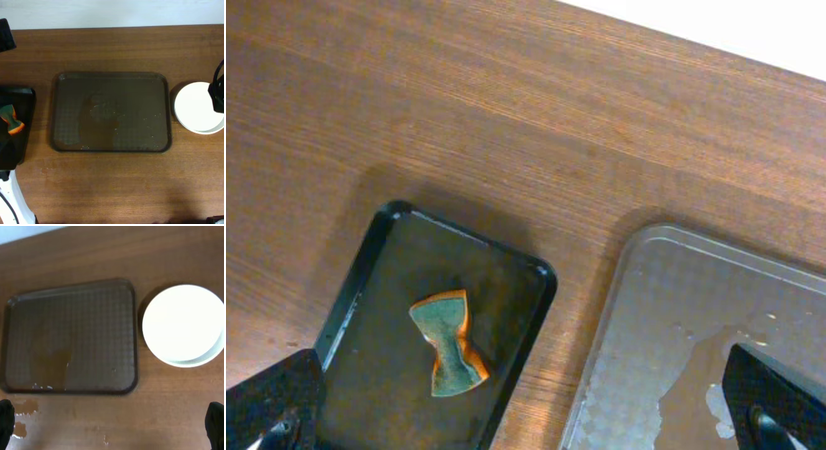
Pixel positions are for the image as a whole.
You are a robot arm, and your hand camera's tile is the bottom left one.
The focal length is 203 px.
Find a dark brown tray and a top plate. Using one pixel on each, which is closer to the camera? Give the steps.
Dark brown tray: at (70, 336), depth ≈ 56.0 cm
Top plate: at (185, 324), depth ≈ 47.4 cm
Depths: 47.4 < 56.0
Answer: top plate
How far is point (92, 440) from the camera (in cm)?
48.7
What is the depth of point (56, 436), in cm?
51.3
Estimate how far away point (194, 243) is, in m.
0.519
